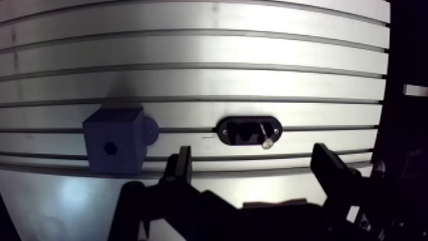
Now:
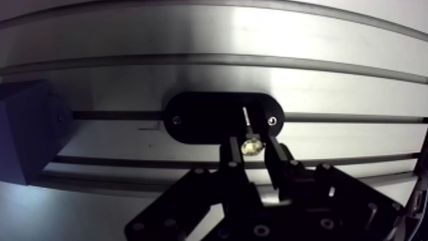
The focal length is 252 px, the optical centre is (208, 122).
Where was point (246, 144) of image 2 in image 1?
[264, 143]
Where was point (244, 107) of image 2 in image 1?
[261, 124]
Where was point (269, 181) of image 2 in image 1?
[275, 167]
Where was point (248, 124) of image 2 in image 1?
[264, 133]
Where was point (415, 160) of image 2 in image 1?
[371, 153]
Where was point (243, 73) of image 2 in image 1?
[260, 106]
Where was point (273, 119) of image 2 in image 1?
[276, 130]
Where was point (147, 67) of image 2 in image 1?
[208, 103]
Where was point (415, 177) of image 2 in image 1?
[371, 165]
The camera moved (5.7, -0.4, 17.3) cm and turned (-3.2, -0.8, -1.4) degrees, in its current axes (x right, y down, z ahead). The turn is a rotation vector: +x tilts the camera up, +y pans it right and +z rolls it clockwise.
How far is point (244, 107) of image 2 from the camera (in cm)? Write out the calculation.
Match in image 1: (261, 124)
Lens distortion: small
With the camera's turn undone = (261, 124) rotated by (3.2, 0.8, 1.4) degrees = (265, 111)
Disparity in x = 265 - 244 = 21 px
Pixels from centre = 265 - 208 = 57 px
Depth = (focal length * move right - pixels from centre * move ahead) / disparity = (252 * 5.7 - 57 * 17.3) / 21 = (1436.4 - 986.1) / 21 = 450.3 / 21 = 21.4 cm
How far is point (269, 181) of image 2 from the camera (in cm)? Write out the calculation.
Match in image 1: (275, 167)
Lens distortion: small
With the camera's turn undone = (275, 167) rotated by (3.2, 0.8, 1.4) degrees = (277, 154)
Disparity in y = 154 - 181 = -27 px
Pixels from centre = 154 - 122 = 32 px
Depth = (focal length * move down - pixels from centre * move ahead) / disparity = (252 * (-0.4) - 32 * 17.3) / (-27) = (-100.8 - 553.6) / (-27) = -654.4 / (-27) = 24.2 cm
